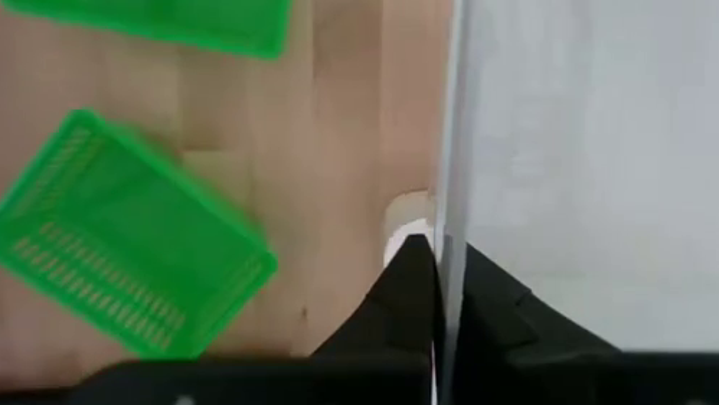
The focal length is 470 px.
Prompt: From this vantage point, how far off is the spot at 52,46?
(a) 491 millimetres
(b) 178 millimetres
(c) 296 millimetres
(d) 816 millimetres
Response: (c) 296 millimetres

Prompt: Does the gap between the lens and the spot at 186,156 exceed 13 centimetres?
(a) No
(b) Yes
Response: (b) Yes

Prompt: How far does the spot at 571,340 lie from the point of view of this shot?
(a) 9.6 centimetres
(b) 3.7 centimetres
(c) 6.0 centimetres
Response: (c) 6.0 centimetres

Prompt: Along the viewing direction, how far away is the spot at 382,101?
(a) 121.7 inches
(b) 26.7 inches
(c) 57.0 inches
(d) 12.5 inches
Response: (d) 12.5 inches

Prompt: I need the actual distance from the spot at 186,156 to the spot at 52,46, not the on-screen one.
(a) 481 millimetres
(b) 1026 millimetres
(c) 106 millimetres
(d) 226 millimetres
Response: (c) 106 millimetres

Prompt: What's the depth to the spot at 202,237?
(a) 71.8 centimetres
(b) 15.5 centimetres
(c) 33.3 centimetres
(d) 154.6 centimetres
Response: (c) 33.3 centimetres

